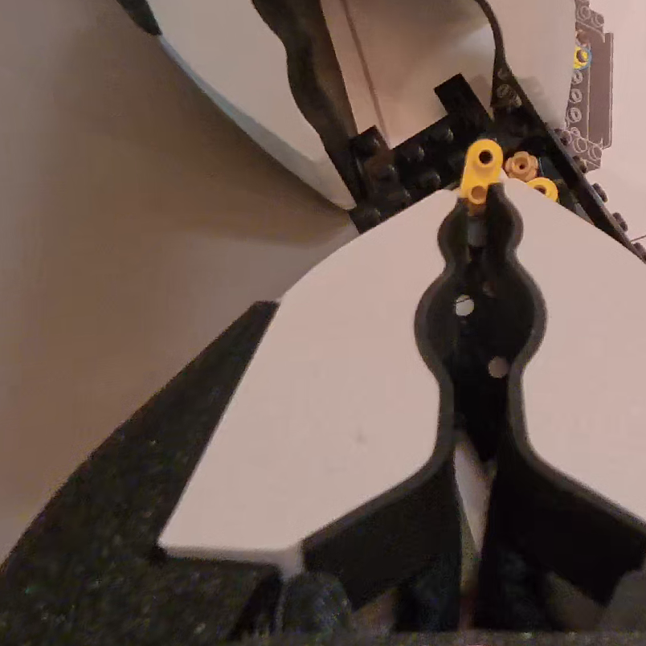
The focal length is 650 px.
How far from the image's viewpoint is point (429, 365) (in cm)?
8.5

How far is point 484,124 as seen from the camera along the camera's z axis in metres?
0.144

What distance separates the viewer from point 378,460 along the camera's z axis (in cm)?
7.5

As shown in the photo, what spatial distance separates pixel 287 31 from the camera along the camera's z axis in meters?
0.138

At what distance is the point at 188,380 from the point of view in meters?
0.091

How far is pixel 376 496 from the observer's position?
7.1 centimetres

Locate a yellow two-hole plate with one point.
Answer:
(480, 173)

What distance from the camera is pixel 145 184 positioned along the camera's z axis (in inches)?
7.67
